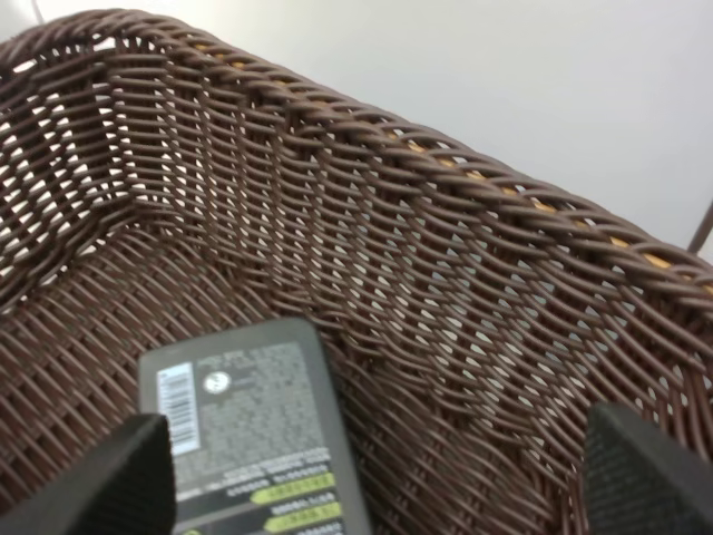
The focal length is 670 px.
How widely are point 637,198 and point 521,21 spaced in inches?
4.41

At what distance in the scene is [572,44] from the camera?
12.72 inches

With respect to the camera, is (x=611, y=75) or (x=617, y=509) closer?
(x=617, y=509)

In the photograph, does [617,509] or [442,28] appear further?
[442,28]

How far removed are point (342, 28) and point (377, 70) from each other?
3.0 centimetres

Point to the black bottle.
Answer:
(251, 428)

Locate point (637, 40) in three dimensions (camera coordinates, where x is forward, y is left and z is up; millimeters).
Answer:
(307, -127, 105)

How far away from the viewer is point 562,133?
35.7 centimetres

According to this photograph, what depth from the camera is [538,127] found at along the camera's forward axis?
36.1 cm

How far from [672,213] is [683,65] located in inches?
3.24

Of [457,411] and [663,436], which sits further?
[457,411]

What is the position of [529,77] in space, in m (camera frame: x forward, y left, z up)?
(0.345, -0.089, 0.099)

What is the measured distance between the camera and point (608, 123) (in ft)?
1.118

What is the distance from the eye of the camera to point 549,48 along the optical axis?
33.0cm

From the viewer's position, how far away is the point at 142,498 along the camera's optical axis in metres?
0.105

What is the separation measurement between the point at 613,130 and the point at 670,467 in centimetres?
28.3

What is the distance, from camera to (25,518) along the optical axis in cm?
8.5

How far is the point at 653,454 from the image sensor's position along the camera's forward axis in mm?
95
